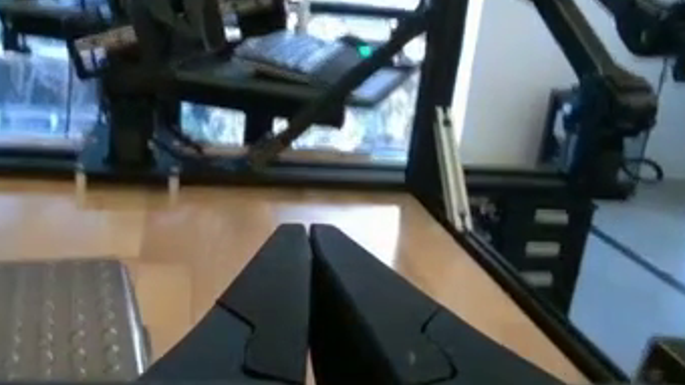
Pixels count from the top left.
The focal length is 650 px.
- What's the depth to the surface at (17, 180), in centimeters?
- 71.7 cm
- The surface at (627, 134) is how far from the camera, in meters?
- 0.871 m
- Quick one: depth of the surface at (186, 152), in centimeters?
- 82.0 cm
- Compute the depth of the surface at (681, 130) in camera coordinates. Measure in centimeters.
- 382.5 cm
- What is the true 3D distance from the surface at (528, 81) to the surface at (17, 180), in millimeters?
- 3087 mm
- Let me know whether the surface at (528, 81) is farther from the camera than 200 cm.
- yes
